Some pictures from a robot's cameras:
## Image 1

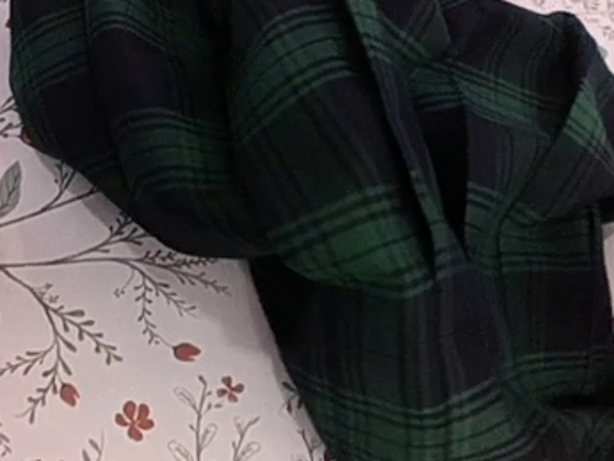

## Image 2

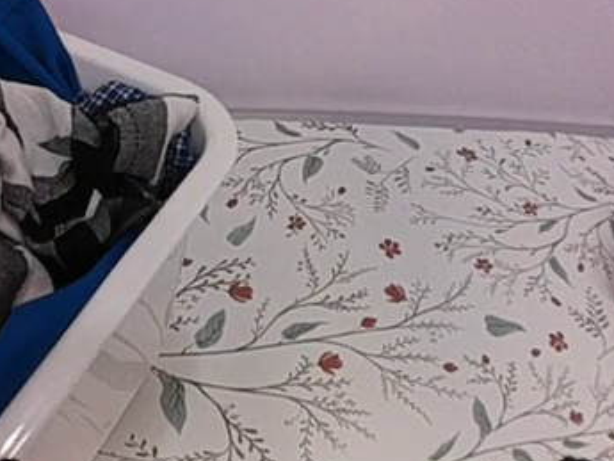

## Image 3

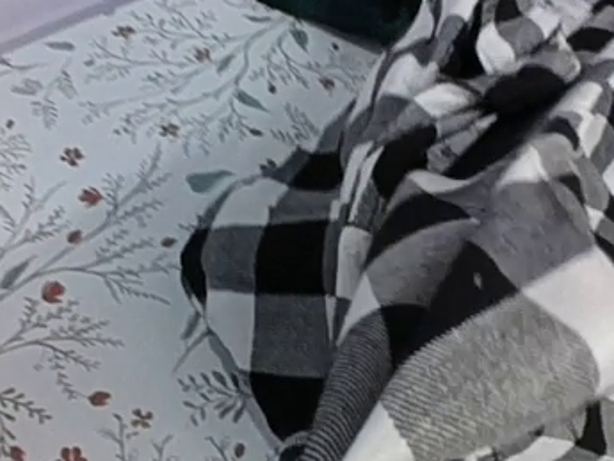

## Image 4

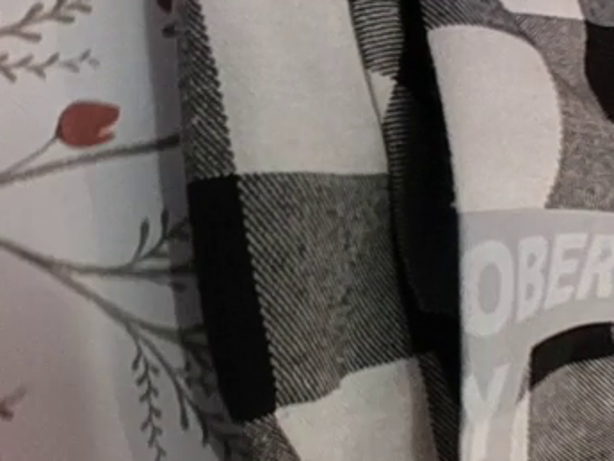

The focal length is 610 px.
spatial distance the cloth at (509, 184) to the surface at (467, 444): 47 mm
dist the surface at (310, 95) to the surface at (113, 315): 48 mm
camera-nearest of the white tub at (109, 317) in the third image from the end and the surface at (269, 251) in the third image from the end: the white tub at (109, 317) in the third image from the end
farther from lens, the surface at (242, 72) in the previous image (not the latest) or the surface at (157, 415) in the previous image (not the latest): the surface at (242, 72) in the previous image (not the latest)
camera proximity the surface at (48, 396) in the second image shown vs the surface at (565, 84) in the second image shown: the surface at (48, 396) in the second image shown
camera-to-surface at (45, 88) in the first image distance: 266 mm
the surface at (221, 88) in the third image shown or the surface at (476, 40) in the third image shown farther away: the surface at (221, 88) in the third image shown
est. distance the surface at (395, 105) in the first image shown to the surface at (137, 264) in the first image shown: 141 mm
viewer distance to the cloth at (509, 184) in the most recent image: 106 mm
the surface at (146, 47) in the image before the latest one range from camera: 481 mm
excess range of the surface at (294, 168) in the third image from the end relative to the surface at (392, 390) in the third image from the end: 110 mm
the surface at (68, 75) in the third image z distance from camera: 450 mm
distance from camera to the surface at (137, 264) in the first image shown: 279 mm
